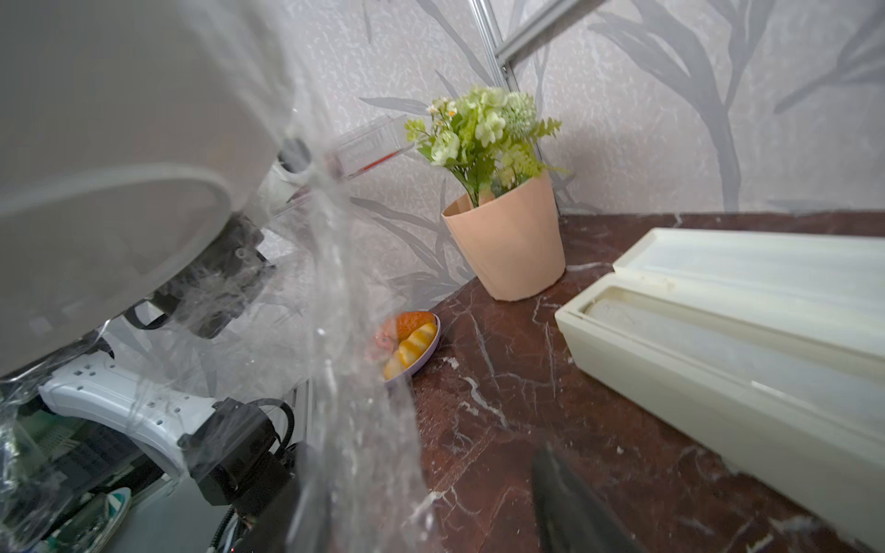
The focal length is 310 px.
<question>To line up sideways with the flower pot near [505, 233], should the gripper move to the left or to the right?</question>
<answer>right</answer>
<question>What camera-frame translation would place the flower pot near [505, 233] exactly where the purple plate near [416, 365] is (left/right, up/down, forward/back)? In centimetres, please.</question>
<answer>left by 14.2; down by 20.0; forward by 1.6</answer>
